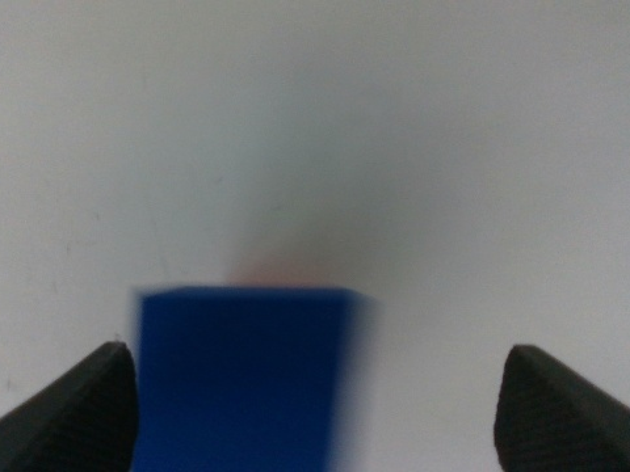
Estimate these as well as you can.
[request] depth from camera for point x=280, y=159
[reply] Maybe 27.7 centimetres.
[request] Tell me how far into the scene point x=355, y=223 sits, measured from the camera.
[reply] Around 27.8 centimetres.
[request] Point x=517, y=420 and point x=260, y=83: distance?
[reply] Roughly 20.7 centimetres in a straight line.
[request] Relative to the camera, is point x=517, y=420 farther off than point x=511, y=108? Reply YES or NO.
[reply] NO.
[request] Guess how far point x=521, y=181 is from the lens.
[reply] Roughly 28.7 centimetres.
